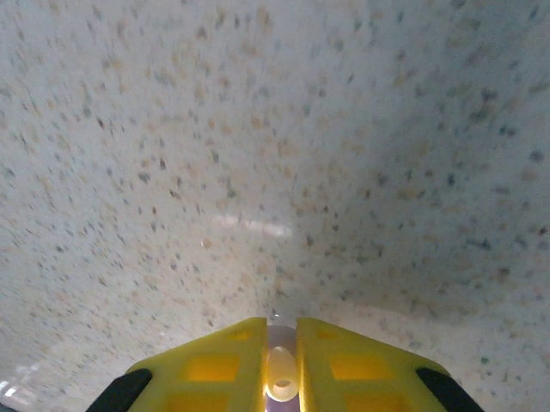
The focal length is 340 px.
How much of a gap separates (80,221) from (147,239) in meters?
0.033

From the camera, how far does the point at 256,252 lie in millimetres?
105

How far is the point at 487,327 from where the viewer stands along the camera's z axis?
0.087 meters

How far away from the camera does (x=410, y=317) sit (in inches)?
3.72

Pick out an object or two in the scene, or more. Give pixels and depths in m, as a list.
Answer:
- pale earbud [281,382]: 0.093 m

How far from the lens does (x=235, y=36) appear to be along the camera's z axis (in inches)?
3.07

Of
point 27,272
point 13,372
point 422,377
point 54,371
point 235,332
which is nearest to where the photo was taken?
point 422,377

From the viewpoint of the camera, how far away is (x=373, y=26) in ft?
0.220

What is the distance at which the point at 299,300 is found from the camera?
10.7cm

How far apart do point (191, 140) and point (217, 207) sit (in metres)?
0.021

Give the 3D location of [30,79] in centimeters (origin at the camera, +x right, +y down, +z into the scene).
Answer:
(-8.0, -4.2, 10.8)

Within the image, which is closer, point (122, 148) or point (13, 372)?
point (122, 148)

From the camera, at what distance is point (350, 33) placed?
0.069m

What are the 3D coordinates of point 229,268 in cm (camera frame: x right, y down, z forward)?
(-1.5, 2.0, 11.2)

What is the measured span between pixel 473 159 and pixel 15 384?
33.3 centimetres

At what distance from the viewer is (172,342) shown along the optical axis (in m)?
0.146
